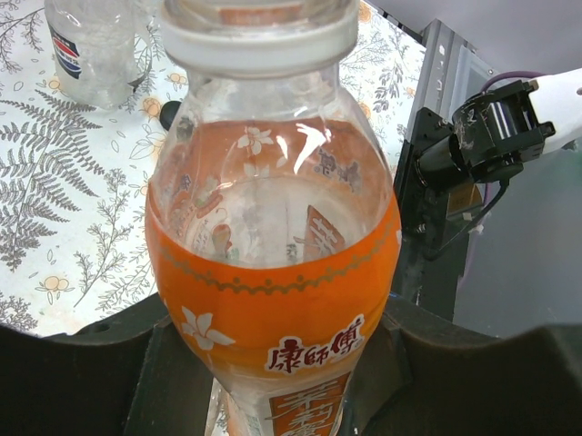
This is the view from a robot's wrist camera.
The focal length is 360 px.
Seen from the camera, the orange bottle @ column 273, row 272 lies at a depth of 6.0 centimetres.
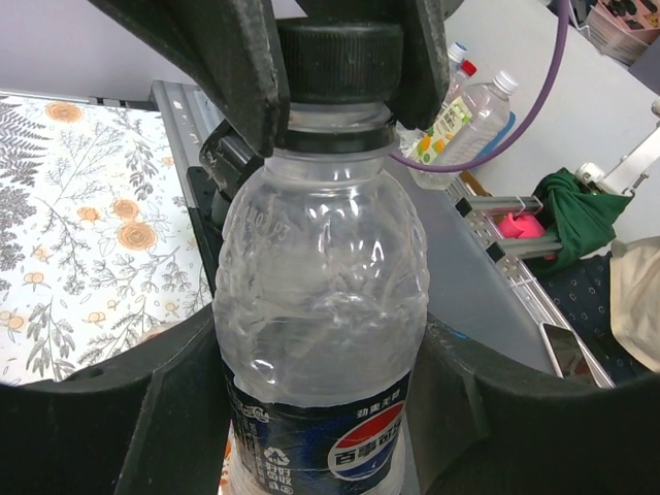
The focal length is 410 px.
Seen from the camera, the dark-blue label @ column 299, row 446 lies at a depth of 9.5 centimetres.
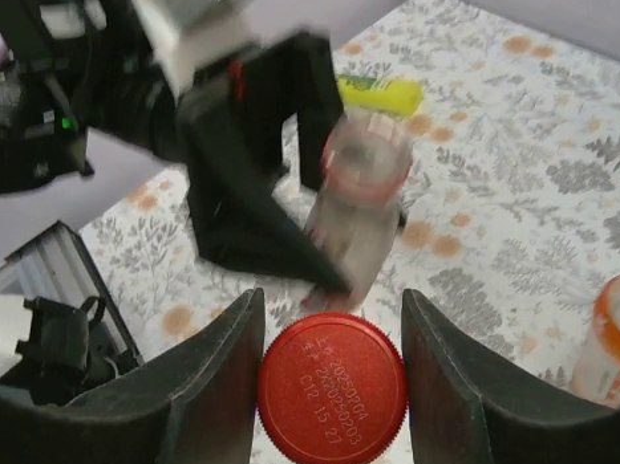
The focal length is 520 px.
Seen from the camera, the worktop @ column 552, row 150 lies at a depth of 61.3 centimetres.
